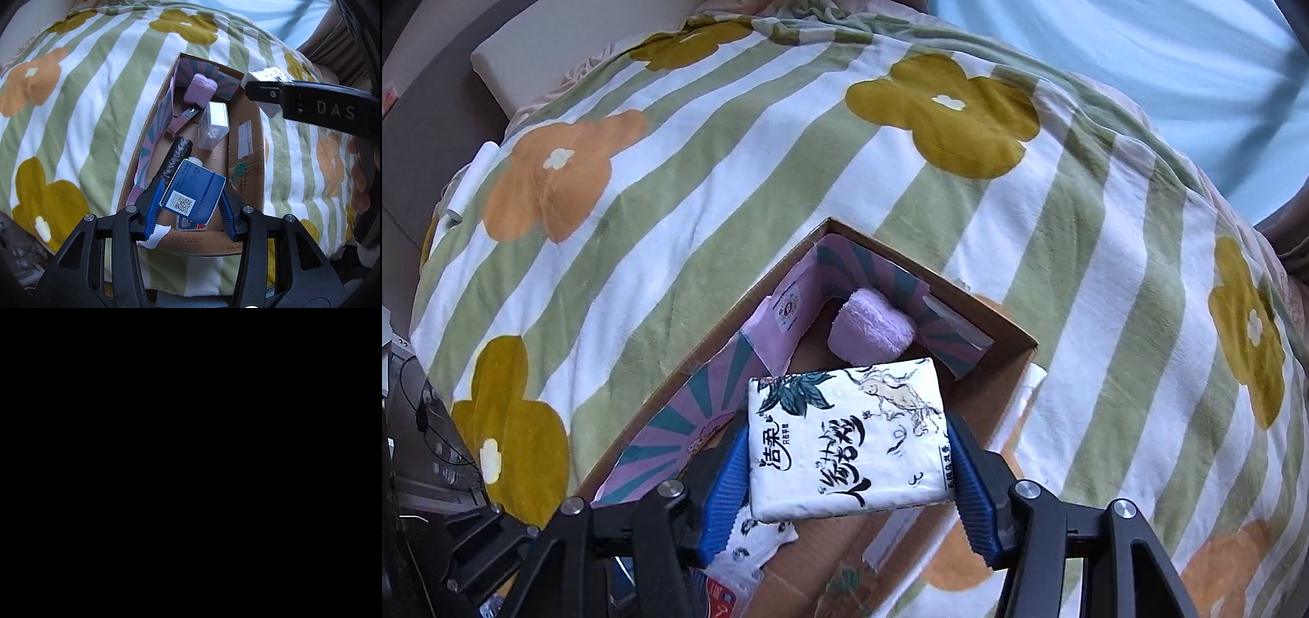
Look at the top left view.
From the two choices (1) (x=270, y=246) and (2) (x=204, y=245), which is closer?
(2) (x=204, y=245)

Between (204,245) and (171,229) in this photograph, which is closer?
(204,245)

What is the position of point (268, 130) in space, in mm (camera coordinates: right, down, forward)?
(210, -40, 351)

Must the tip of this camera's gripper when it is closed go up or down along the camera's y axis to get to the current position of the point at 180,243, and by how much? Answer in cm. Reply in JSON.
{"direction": "down", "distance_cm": 8.3}

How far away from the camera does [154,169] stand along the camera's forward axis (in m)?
0.244

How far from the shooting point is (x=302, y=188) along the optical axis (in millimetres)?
314

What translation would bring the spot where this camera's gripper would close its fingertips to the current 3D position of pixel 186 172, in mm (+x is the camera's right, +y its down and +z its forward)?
(-3, -16, -27)

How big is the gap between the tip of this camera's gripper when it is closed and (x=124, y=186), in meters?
0.067

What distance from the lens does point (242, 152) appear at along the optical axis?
237 mm

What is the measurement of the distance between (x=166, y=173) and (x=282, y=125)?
36.2 cm

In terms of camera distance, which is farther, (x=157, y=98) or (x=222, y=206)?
(x=157, y=98)

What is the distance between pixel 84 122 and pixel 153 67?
0.203 metres

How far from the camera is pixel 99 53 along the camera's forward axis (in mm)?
281

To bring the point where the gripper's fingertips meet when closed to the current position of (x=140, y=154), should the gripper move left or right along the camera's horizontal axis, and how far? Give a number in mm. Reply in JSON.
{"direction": "left", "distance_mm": 56}

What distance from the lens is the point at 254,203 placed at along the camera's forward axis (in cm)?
17.6

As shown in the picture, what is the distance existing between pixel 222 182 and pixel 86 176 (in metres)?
0.229

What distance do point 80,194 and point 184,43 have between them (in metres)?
0.445

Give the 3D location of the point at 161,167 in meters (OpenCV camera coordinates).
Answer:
(-0.045, 0.036, 0.231)

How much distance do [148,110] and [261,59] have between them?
1.340 ft

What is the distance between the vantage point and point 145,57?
0.315m

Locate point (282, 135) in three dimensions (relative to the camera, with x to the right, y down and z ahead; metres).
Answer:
(0.268, -0.028, 0.360)

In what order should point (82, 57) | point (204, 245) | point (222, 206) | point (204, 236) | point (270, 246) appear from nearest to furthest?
point (222, 206) → point (204, 245) → point (204, 236) → point (270, 246) → point (82, 57)

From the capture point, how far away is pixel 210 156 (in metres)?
0.280

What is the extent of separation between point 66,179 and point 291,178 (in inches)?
20.11

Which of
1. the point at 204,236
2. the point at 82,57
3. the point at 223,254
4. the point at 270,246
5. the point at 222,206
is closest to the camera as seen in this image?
the point at 222,206

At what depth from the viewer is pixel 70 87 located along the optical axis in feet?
0.737

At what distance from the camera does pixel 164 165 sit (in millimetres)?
234
